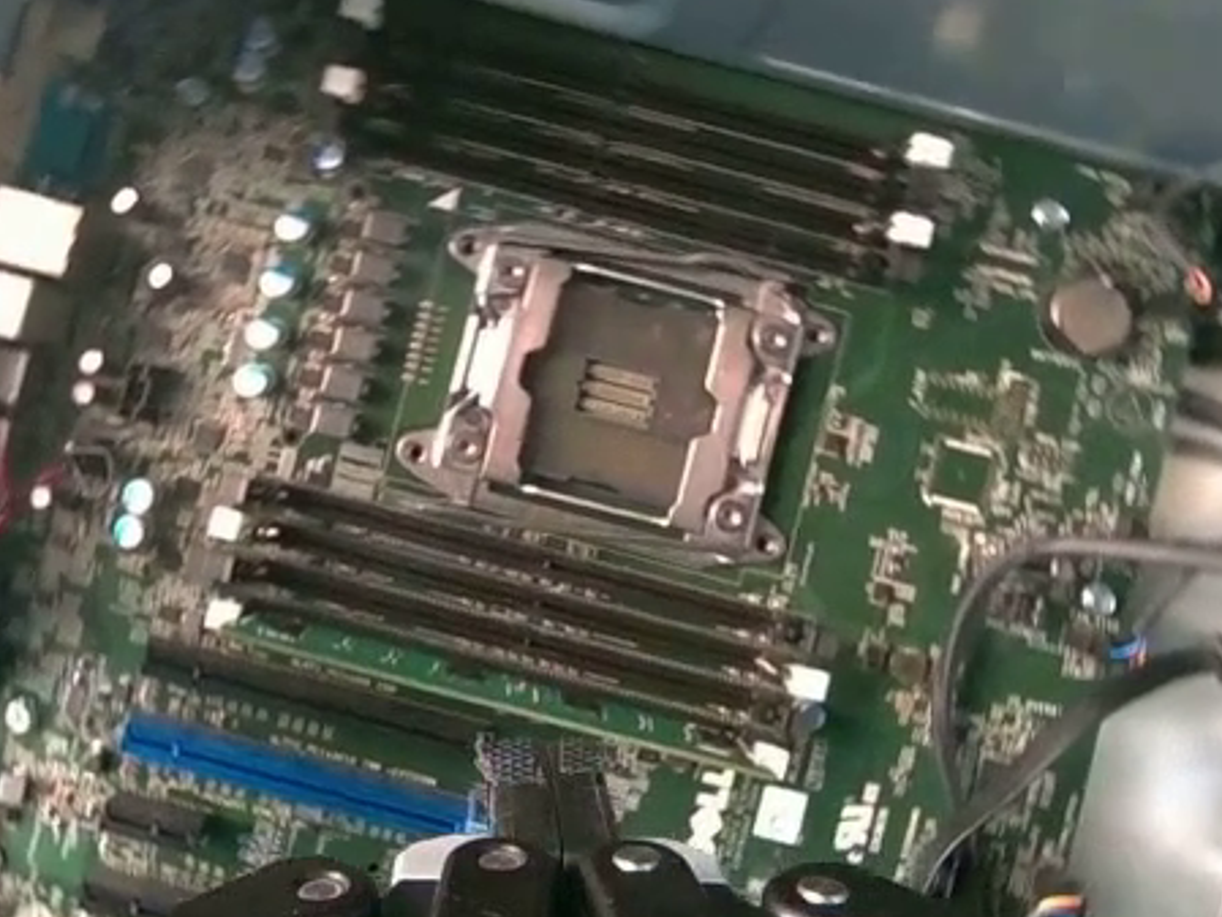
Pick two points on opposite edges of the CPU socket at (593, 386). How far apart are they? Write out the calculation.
True size ≈ 8.4 cm
Edge pixels: (460, 356), (775, 429)
Apparent size = √((775 − 460)² + (429 − 356)²) = 323 px
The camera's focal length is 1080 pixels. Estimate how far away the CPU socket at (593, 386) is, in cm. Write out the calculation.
Depth = focal length × true size ÷ apparent size = 1080 × 8.4 ÷ 323 = 28.1 cm
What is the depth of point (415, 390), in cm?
28.3
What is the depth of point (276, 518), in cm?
27.6
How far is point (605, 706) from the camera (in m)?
0.27
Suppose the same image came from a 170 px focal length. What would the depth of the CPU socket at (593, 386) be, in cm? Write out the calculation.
Depth = focal length × true size ÷ apparent size = 170 × 8.4 ÷ 323 = 4.4 cm
